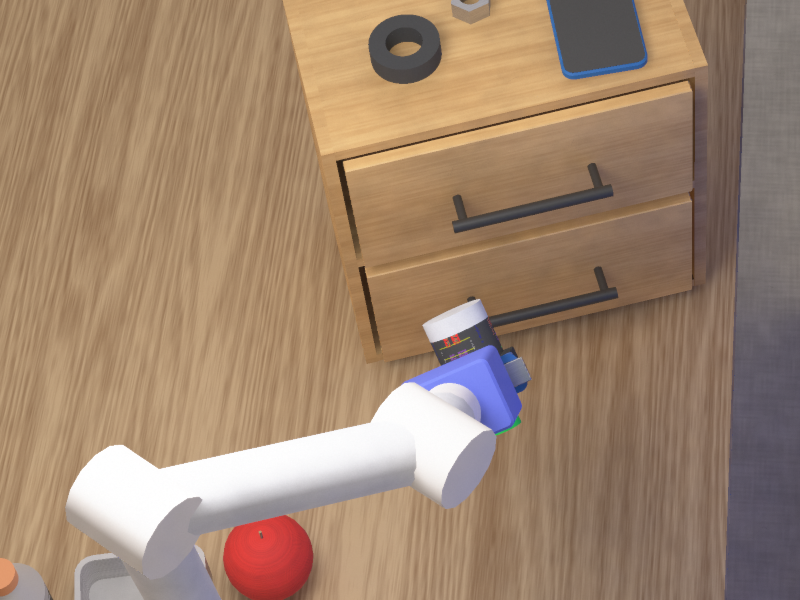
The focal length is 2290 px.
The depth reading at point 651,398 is 2.1 metres.
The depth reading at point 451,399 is 1.6 metres.
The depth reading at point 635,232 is 2.1 metres.
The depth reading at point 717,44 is 2.3 metres.
